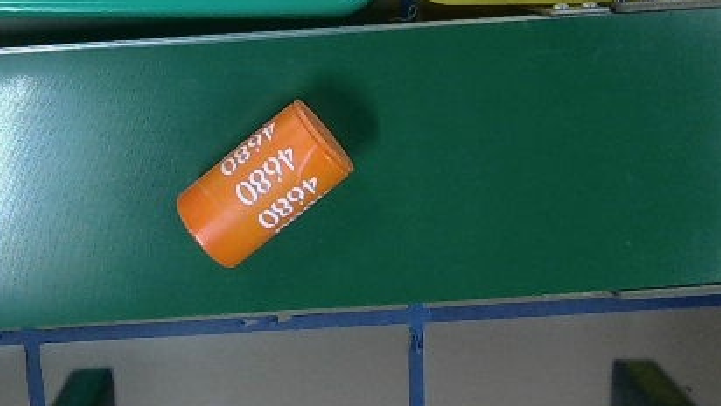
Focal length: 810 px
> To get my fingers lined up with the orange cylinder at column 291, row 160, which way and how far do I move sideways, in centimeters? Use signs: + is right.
-1.6
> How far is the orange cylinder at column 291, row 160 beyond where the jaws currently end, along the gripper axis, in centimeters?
23.7
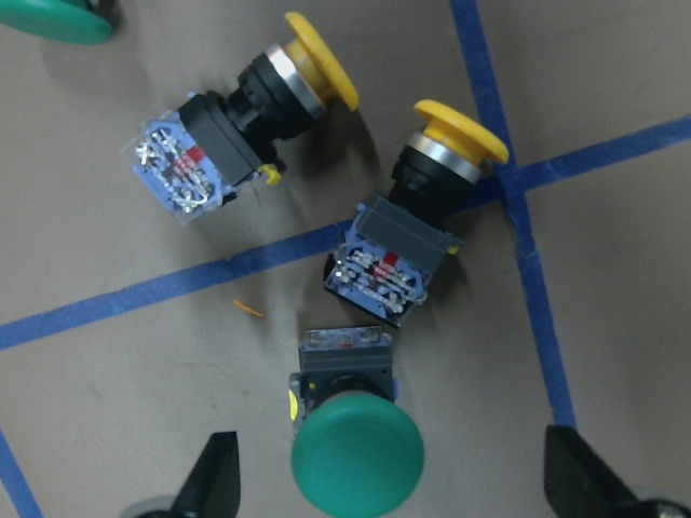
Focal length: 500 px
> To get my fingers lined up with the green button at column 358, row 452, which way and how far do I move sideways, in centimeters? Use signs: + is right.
-0.9
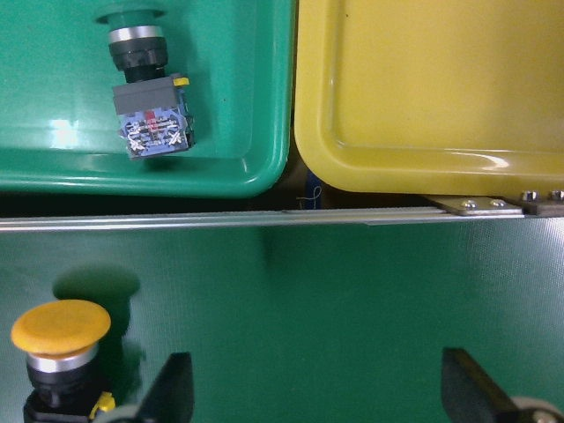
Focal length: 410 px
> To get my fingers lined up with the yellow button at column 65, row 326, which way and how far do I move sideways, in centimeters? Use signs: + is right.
-10.8
